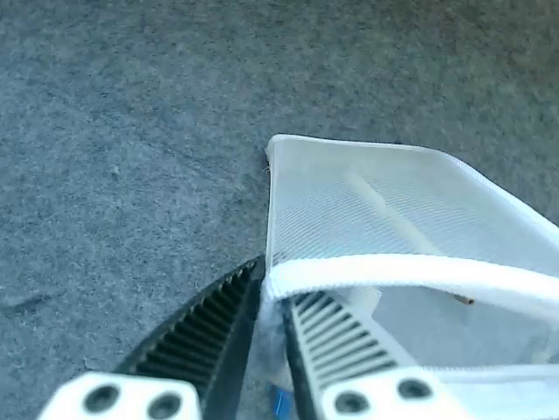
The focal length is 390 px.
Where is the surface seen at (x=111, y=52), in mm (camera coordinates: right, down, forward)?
(-140, -129, 328)

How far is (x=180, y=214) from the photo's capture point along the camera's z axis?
297 mm

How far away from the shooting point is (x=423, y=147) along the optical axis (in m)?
0.33

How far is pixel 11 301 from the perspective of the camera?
0.28 m

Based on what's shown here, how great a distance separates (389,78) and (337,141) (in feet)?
0.26

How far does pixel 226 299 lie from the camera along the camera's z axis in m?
0.11

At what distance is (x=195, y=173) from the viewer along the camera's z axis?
306mm

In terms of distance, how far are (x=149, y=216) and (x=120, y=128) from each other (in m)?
0.08

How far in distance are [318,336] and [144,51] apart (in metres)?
0.31

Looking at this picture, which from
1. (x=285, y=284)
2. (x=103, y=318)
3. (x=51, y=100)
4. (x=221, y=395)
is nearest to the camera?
(x=221, y=395)

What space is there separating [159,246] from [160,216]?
0.02 meters

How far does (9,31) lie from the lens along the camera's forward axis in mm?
327

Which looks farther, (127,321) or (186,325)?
(127,321)

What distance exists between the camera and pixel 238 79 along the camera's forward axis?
1.078 feet

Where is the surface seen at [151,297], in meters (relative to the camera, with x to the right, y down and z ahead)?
(-0.091, 0.063, 0.280)

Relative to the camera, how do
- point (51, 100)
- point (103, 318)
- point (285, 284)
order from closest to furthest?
point (285, 284) → point (103, 318) → point (51, 100)

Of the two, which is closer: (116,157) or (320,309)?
(320,309)

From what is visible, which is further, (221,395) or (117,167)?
(117,167)

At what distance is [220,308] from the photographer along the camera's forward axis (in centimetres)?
10.3

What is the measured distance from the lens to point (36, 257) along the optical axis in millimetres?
283

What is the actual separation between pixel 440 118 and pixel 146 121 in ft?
0.80

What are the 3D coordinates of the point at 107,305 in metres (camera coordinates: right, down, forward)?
(-0.121, 0.068, 0.277)

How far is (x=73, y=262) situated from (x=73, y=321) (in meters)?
0.04
